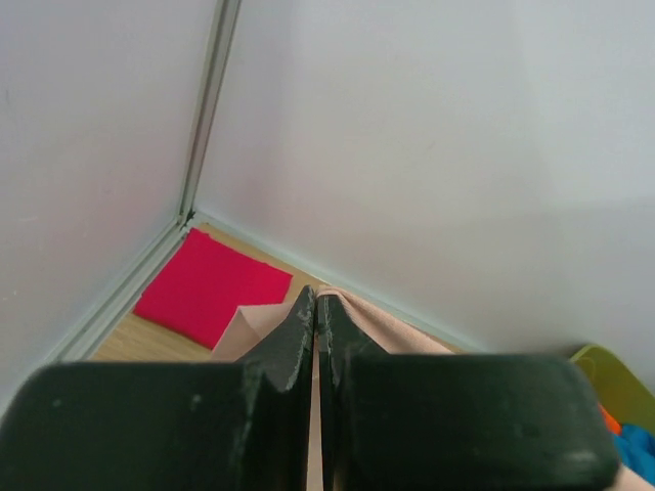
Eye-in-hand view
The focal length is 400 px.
[request] Which has the lower depth value, the spot at 86,138 or the spot at 28,31?
[reply] The spot at 28,31.
[request] Which has the lower depth value, the spot at 174,311 or the spot at 253,262?
[reply] The spot at 174,311.
[request] Which has the lower depth value, the magenta t-shirt at 210,288 or the spot at 262,260?
[reply] The magenta t-shirt at 210,288.
